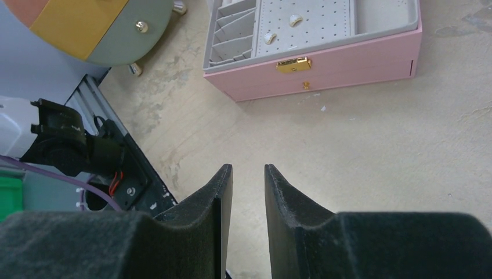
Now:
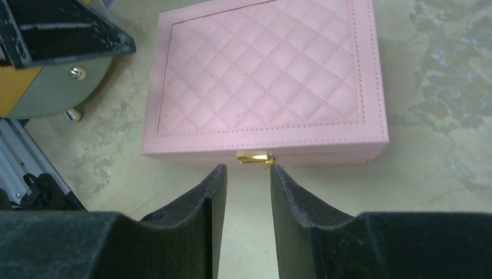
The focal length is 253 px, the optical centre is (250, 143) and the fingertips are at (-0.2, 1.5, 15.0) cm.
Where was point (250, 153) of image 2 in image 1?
[291, 59]
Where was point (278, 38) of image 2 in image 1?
out of view
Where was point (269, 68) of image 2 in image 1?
out of view
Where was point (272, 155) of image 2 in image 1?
[311, 60]
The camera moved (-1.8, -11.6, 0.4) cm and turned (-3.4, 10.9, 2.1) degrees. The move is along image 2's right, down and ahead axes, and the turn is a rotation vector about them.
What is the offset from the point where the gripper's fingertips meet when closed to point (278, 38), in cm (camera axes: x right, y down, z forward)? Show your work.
In image 1: out of view, so can't triangulate
Depth by eye ≈ 24.1 cm
Right of the camera = (x - centre x) × depth / focal length = (278 - 250) × 24.1 / 253 = 2.7 cm
Down from the camera = (y - centre y) × depth / focal length = (38 - 143) × 24.1 / 253 = -10.0 cm
From the fingertips = (right, down, depth) - fingertips = (2.7, -10.0, 24.1) - (-0.2, 1.5, 15.0) = (2.9, -11.5, 9.1) cm
Between the fingers? no
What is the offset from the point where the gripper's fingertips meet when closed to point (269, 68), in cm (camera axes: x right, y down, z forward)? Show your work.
In image 1: out of view, so can't triangulate
Depth by eye ≈ 23.7 cm
Right of the camera = (x - centre x) × depth / focal length = (269 - 250) × 23.7 / 253 = 1.8 cm
Down from the camera = (y - centre y) × depth / focal length = (68 - 143) × 23.7 / 253 = -7.0 cm
From the fingertips = (right, down, depth) - fingertips = (1.8, -7.0, 23.7) - (-0.2, 1.5, 15.0) = (2.0, -8.5, 8.7) cm
Between the fingers? no
